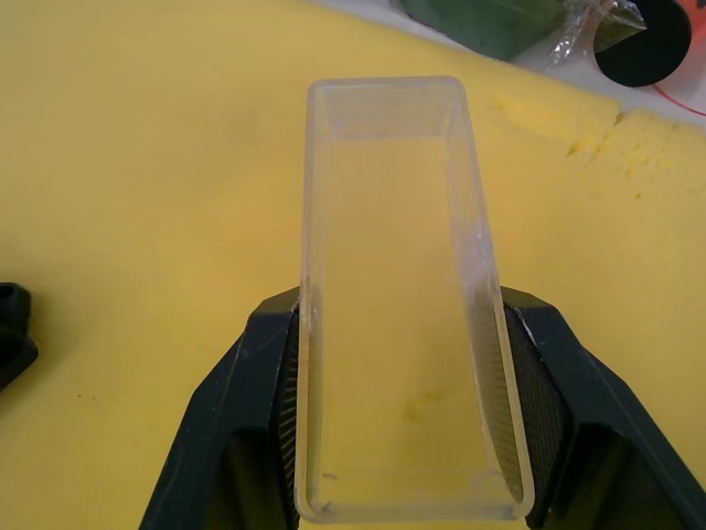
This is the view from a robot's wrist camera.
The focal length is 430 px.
the spot at pixel (172, 484) z distance from camera ... 5.5 cm
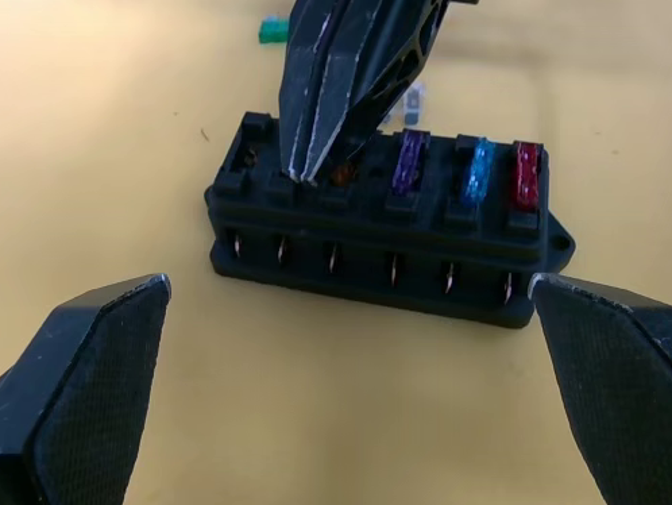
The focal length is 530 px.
the spot at pixel (108, 369) z distance from camera ... 7.1 cm
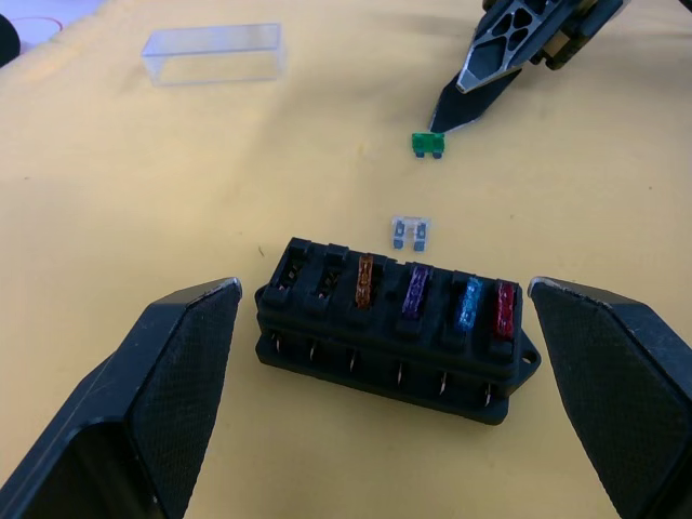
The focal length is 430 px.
the pale fuse located at (411, 230) z distance from camera ... 19.4 cm
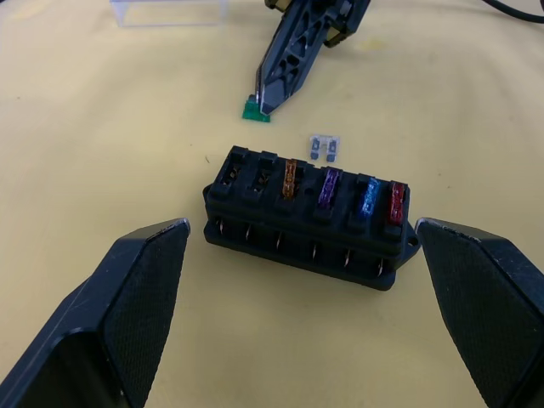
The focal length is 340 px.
the pale grey fuse located at (325, 148) z distance from camera ... 19.8 cm
